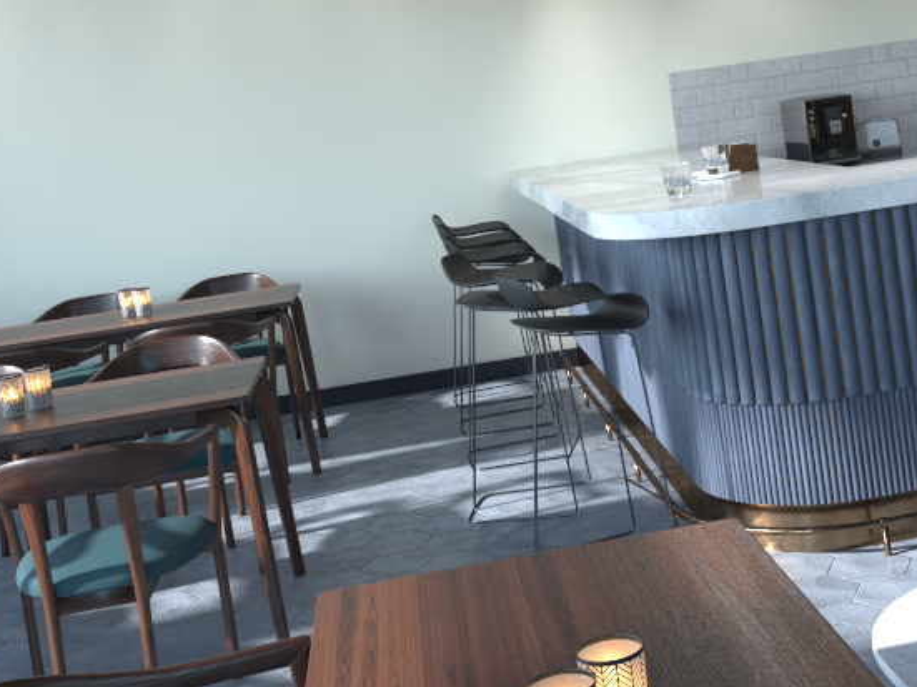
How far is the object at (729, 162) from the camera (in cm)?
549.7
